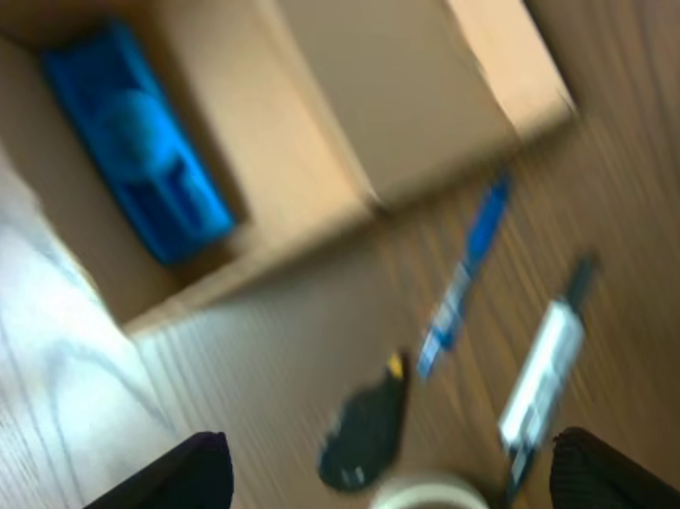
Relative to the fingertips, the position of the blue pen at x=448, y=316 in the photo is higher.
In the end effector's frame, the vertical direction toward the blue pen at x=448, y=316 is down.
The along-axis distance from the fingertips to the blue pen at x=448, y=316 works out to 23.2 centimetres.
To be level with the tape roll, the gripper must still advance 17.1 centimetres.
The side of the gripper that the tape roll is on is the right.
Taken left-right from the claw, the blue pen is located 4.0 centimetres right.
